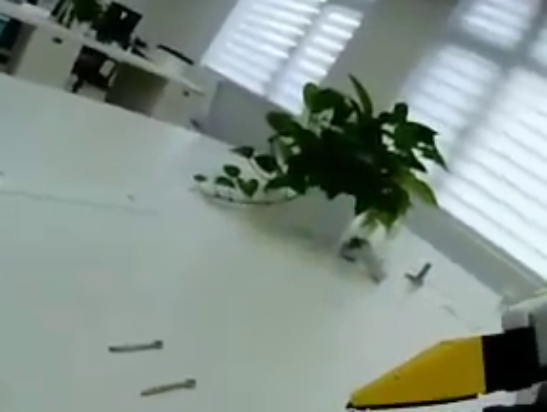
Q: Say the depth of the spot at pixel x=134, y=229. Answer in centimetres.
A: Approximately 49.9 centimetres
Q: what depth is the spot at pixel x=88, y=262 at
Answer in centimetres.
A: Approximately 38.3 centimetres
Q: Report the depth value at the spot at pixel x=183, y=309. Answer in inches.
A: Approximately 15.7 inches
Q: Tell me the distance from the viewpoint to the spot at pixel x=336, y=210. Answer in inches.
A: Approximately 35.4 inches
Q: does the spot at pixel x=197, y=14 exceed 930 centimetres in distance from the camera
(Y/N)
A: N
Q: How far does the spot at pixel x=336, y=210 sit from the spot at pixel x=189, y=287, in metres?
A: Approximately 0.516 metres
